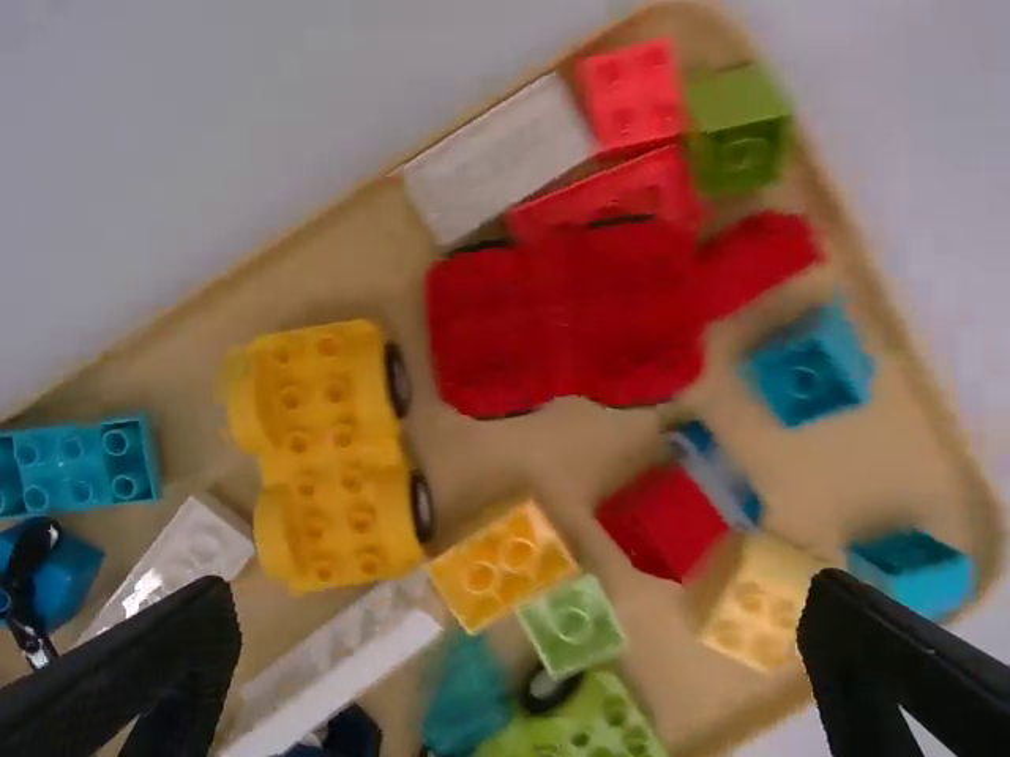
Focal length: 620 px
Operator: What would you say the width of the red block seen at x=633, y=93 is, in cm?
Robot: My estimate is 3.3 cm.
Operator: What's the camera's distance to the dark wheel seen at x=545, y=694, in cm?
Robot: 24.1 cm, roughly.
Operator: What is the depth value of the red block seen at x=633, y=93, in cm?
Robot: 21.4 cm from the camera.
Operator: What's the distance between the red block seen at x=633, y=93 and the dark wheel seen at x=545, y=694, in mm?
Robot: The distance is about 227 mm.
